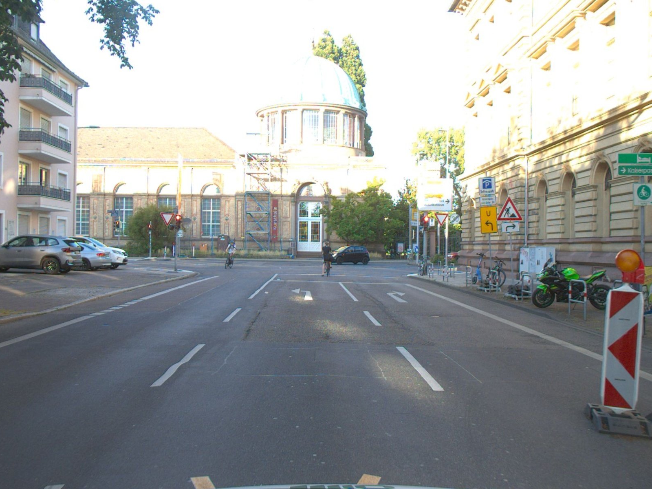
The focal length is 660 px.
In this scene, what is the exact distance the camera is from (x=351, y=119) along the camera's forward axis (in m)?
76.8

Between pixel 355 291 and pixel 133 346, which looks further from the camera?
pixel 355 291

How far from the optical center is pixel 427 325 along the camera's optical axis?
13374 mm

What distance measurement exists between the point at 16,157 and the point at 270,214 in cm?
3979

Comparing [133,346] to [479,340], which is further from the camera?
[479,340]

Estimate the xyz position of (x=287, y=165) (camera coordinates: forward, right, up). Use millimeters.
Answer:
(71580, -4172, 8189)

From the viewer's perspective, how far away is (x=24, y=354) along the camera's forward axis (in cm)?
948

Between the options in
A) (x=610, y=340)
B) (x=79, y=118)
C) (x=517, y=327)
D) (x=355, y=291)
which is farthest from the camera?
(x=79, y=118)

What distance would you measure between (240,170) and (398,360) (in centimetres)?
6417

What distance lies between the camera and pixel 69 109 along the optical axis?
123 ft

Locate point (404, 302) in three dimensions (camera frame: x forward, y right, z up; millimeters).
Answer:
(18953, 2247, -1587)

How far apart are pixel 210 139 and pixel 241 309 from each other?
64.1 metres

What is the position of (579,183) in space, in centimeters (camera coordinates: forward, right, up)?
(2526, 961, 219)

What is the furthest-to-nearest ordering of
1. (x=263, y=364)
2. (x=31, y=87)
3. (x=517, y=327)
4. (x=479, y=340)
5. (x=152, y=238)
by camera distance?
(x=152, y=238), (x=31, y=87), (x=517, y=327), (x=479, y=340), (x=263, y=364)

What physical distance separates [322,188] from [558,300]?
182 ft

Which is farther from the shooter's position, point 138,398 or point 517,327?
point 517,327

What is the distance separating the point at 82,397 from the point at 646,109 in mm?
19010

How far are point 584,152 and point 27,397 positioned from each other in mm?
22597

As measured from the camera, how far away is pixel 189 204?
2857 inches

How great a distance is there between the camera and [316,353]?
937 centimetres

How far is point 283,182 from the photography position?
71.8 m

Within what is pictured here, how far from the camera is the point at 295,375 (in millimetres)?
7885

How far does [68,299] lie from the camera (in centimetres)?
1859
